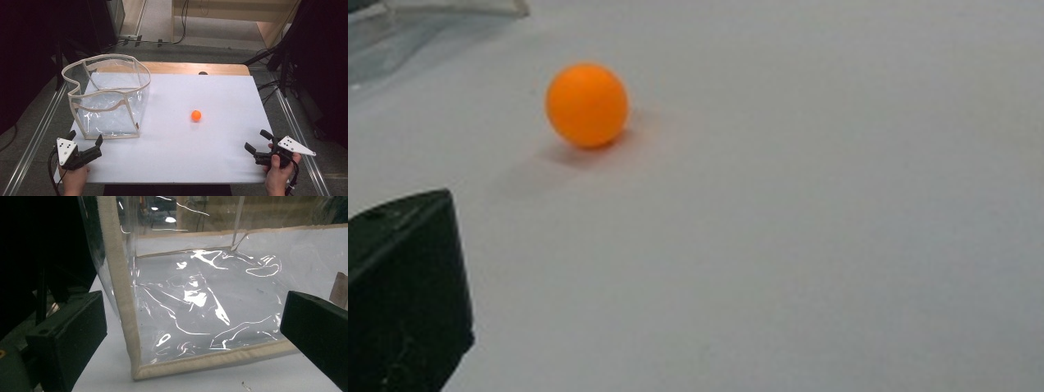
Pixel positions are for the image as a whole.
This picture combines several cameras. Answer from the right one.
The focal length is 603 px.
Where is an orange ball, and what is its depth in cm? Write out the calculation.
Location: (587, 106)
Edges: (587, 64), (587, 150)
Apparent size = 150 - 64 = 86 px
Physical size ≈ 4.1 cm
Distance = focal length · physical size / apparent size = 603 · 4.1 / 86 = 28.7 cm
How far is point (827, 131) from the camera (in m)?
0.282
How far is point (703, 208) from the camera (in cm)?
24.6
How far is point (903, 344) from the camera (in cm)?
17.4
